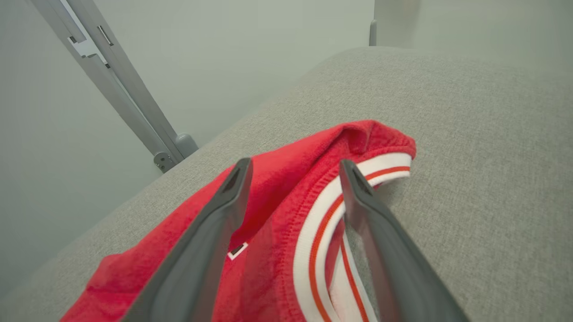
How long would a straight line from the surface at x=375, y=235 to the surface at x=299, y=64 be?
789 mm
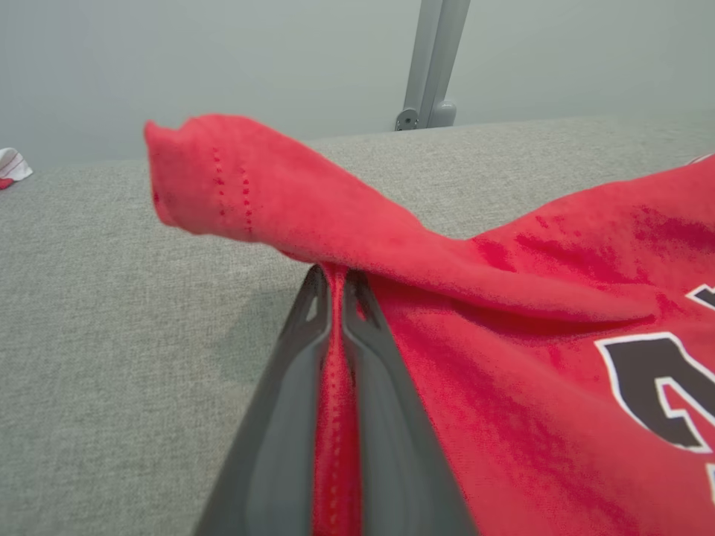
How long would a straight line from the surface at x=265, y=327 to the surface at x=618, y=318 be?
146 mm
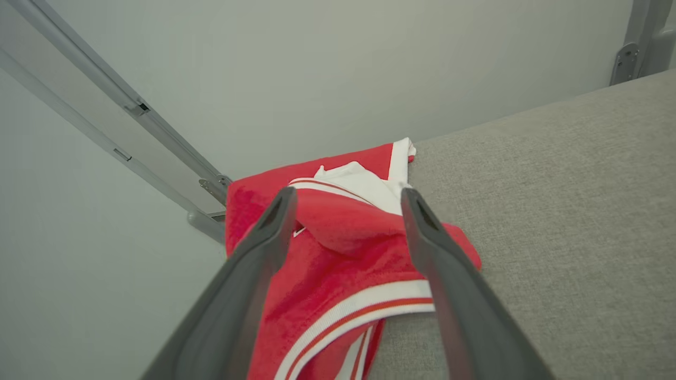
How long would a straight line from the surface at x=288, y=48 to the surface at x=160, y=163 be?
416 mm
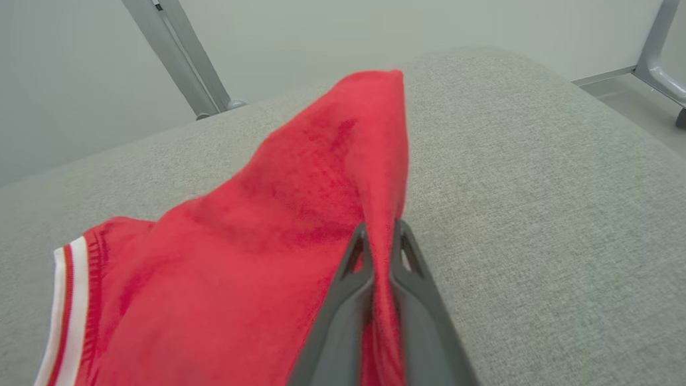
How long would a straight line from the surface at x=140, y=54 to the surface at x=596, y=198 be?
677 mm
